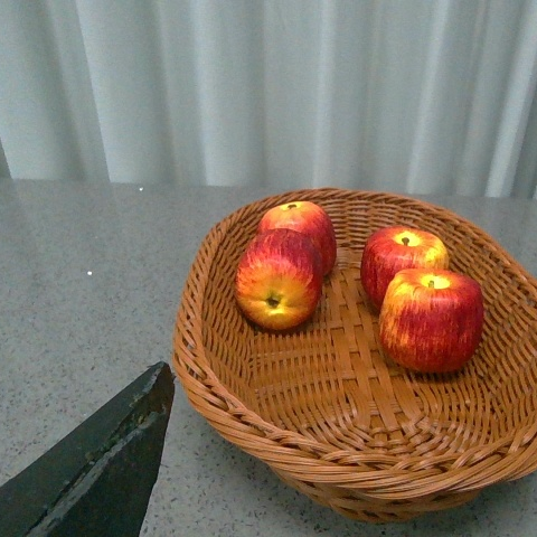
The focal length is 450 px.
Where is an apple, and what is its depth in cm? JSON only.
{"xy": [431, 319], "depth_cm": 27.0}
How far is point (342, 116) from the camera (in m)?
0.624
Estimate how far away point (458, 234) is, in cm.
39.8
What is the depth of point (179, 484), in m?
0.240
